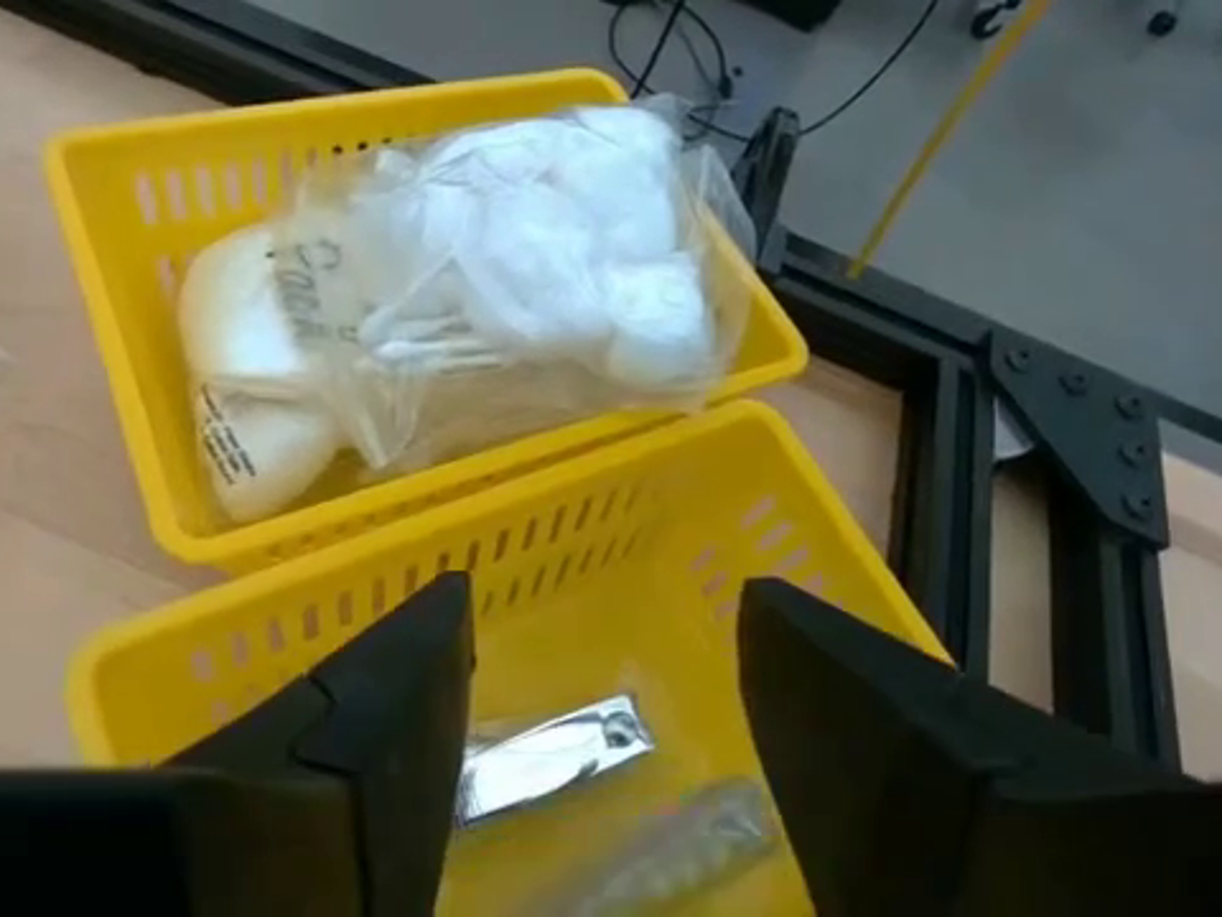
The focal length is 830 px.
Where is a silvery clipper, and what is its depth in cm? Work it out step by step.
Location: (556, 760)
Opposite edges: (536, 727), (558, 791)
Size in pixels = √((558 - 536)² + (791 - 727)²) = 68 px
Physical size ≈ 1.4 cm
Distance from the camera = focal length · physical size / size in pixels = 830 · 1.4 / 68 = 17.1 cm
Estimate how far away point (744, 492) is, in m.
0.195
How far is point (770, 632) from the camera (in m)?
0.092
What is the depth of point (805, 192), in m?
1.698
